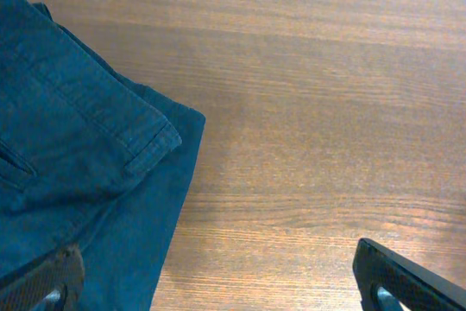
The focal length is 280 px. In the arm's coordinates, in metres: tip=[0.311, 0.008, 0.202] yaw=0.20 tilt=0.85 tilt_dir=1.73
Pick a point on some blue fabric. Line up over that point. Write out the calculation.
Blue fabric: at (66, 171)
Where the gripper would land: (208, 266)
Gap right in the picture ≈ -0.103 m
Gap up in the picture ≈ 0.058 m
Picture right, in the arm's axes = (cos(yaw), sin(yaw)) = (cos(0.20), sin(0.20)) = (0.980, 0.199)
Picture up, in the arm's axes = (-sin(yaw), cos(yaw)) = (-0.199, 0.980)
Move = gap right · picture right + gap up · picture up = -0.103 · (0.980, 0.199) + 0.058 · (-0.199, 0.980) = (-0.112, 0.036) m
Goal = tip + move = (0.311, 0.008) + (-0.112, 0.036) = (0.199, 0.044) m
Length of the move = √((-0.112)² + 0.036²) = 0.118 m
Lined up before the move (within 0.02 m)? 0.118 ≥ 0.02, so no
